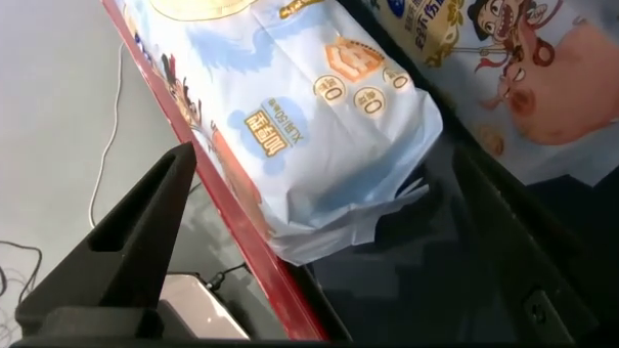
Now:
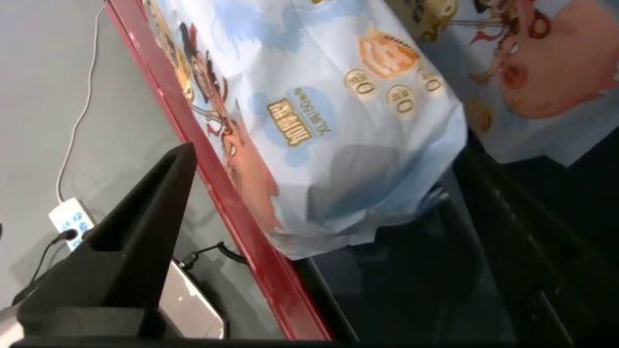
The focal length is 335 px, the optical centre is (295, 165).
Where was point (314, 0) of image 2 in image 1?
[282, 16]
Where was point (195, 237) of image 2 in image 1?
[222, 257]
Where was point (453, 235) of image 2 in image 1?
[463, 241]
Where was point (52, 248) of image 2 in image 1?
hidden
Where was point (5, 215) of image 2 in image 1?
[43, 242]
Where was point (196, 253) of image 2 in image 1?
[223, 273]
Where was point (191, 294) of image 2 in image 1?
[219, 314]
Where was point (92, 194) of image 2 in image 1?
hidden
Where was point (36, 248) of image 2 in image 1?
hidden
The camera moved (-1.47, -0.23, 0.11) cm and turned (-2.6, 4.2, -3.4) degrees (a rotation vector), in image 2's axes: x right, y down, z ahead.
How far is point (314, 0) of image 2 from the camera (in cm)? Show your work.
In image 1: (282, 16)
Lens distortion: small
Corrected for the turn = (282, 16) rotated by (2.6, -4.2, 3.4) degrees = (266, -5)
Disparity in x = 266 - 314 = -48 px
Pixels from centre = 266 - 295 = -29 px
Depth = (focal length * move right - pixels from centre * move ahead) / disparity = (335 * (-1.47) - (-29) * 0.11) / (-48) = (-492.45 - (-3.19)) / (-48) = -489.26 / (-48) = 10.2 cm
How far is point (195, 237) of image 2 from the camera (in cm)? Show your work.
In image 1: (222, 257)
Lens distortion: small
Corrected for the turn = (222, 257) rotated by (2.6, -4.2, 3.4) degrees = (192, 237)
Disparity in x = 192 - 195 = -3 px, too small to triangulate
Depth: about 103.8 cm
